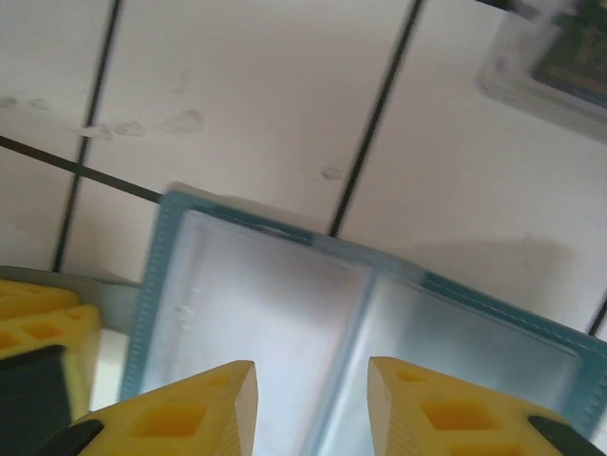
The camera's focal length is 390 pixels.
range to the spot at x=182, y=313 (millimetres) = 154
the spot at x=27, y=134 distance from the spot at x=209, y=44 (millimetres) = 79
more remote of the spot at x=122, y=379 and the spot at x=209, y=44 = spot at x=122, y=379
